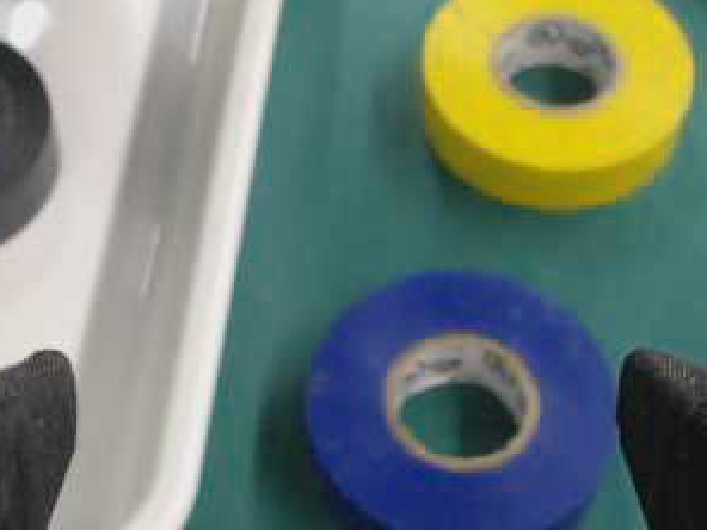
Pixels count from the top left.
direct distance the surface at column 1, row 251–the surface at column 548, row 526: 16 centimetres.
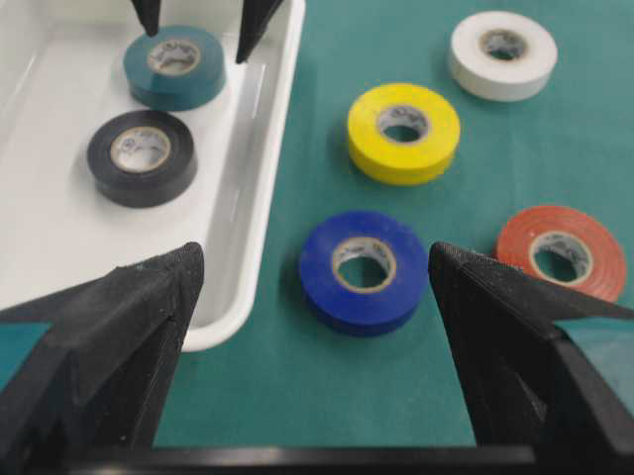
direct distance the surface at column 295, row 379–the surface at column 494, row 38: 30 centimetres.
